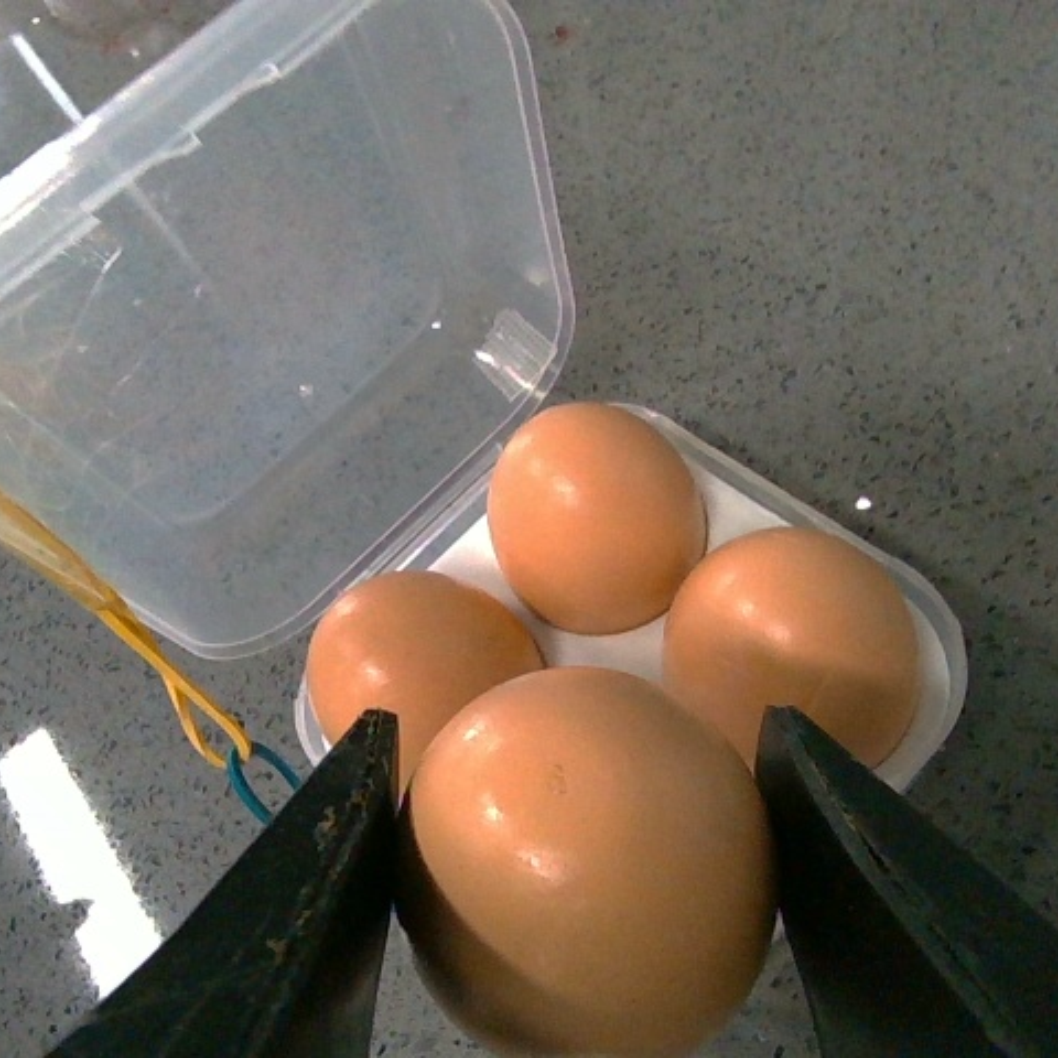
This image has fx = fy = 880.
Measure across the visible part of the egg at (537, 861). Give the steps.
True span: about 3.7 cm
Edge pixels: (402, 861), (772, 861)
Span in the image = 772 - 402 = 370 px
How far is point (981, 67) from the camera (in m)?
0.269
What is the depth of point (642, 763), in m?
0.084
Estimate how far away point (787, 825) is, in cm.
9.0
